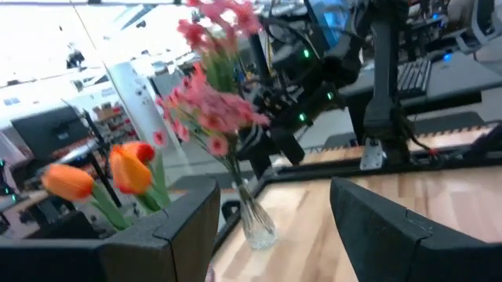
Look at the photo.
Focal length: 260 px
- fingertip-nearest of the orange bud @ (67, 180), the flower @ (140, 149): orange bud
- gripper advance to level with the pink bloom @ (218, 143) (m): 0.269
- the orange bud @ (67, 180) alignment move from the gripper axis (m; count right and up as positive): -0.197, -0.065
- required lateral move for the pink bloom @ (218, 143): left
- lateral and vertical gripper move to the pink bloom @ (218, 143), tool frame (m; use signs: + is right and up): -0.064, -0.078
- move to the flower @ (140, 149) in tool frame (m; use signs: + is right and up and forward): -0.165, -0.070, 0.224
